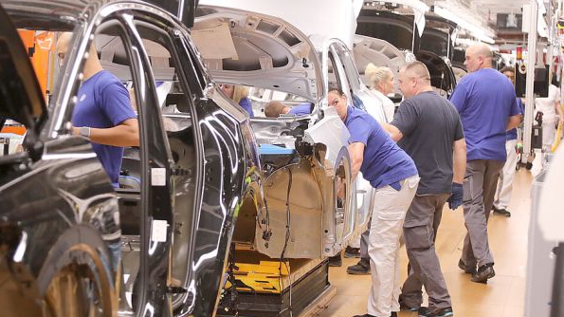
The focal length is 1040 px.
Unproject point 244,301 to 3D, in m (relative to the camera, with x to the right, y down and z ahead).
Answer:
(-0.25, 0.94, 6.91)

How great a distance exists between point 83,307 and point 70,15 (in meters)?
1.00

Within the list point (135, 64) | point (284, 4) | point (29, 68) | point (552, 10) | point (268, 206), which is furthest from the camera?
point (552, 10)

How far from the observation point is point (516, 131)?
1357 cm

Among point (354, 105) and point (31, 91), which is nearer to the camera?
point (31, 91)

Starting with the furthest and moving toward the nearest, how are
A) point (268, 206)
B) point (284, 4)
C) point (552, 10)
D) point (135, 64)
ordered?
point (552, 10)
point (284, 4)
point (268, 206)
point (135, 64)

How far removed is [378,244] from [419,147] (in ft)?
2.86

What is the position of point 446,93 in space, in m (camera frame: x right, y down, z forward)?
(2.36, -0.93, 14.88)

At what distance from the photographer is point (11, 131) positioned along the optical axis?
889 cm

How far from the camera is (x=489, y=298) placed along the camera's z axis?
8.26m

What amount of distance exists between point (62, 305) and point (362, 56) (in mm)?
10334

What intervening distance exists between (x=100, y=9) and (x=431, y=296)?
4.48m

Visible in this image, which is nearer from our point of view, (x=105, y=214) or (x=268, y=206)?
(x=105, y=214)

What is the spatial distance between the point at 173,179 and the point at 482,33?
123 ft

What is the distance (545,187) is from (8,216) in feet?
5.06

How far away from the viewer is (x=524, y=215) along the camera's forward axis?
1351cm

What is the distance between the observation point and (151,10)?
4.11m

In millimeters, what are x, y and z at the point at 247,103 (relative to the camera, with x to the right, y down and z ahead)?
(-262, -419, 7962)

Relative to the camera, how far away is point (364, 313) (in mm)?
7433

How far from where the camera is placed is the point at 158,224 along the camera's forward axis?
402 centimetres

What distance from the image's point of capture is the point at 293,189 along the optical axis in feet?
22.9

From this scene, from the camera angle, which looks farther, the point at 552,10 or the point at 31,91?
the point at 552,10

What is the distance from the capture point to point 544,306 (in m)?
3.97
